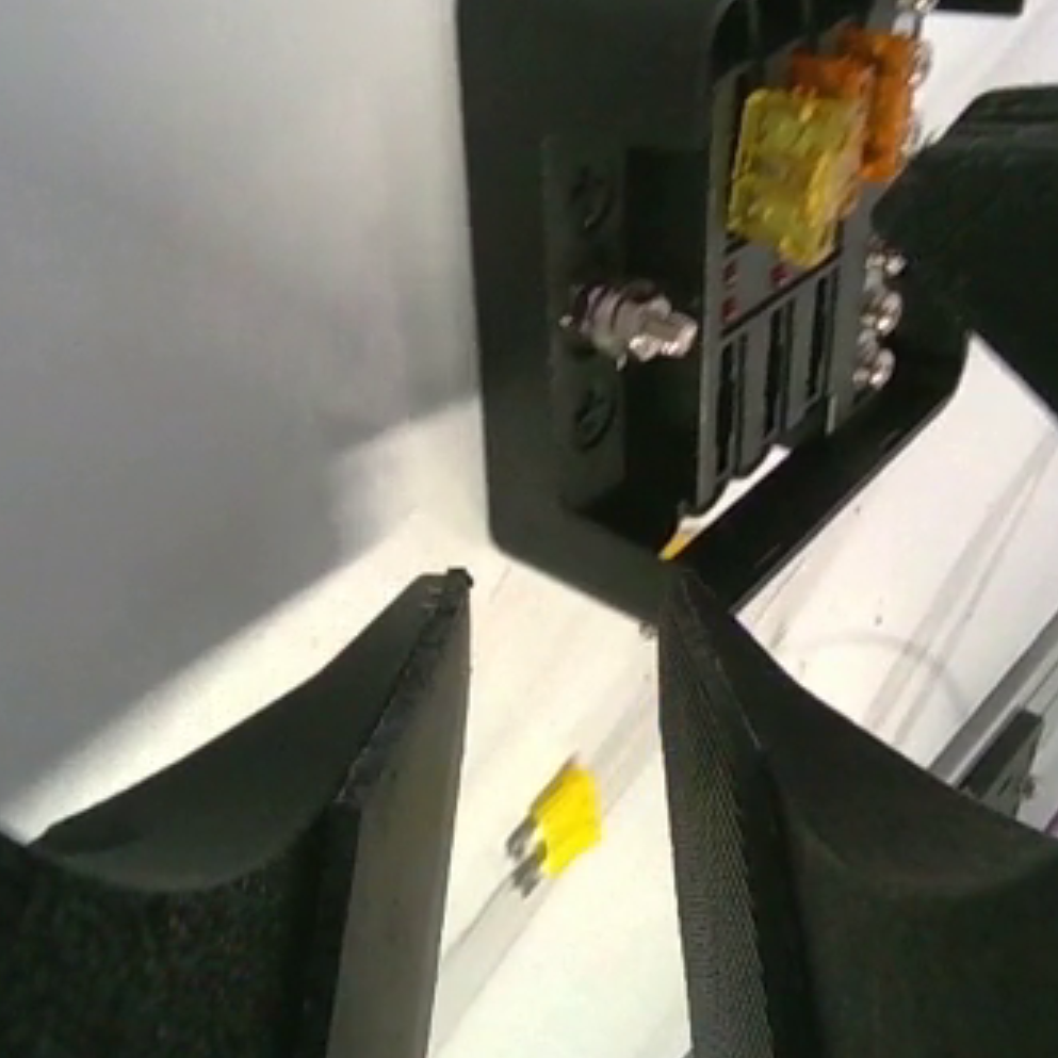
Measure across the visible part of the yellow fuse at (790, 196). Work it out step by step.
True span: about 1.9 cm
Edge pixels: (781, 255), (808, 94)
Span in pixels = sqrt((808 - 781)^2 + (255 - 94)^2) = 163 px
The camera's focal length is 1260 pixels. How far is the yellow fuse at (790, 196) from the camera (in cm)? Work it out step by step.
Depth = focal length * true span / span in pixels = 1260 * 1.9 / 163 = 14.7 cm
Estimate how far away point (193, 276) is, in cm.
12.3
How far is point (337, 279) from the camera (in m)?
0.14
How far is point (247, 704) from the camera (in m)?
0.15
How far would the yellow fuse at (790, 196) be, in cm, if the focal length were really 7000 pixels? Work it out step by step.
Depth = focal length * true span / span in pixels = 7000 * 1.9 / 163 = 81.6 cm
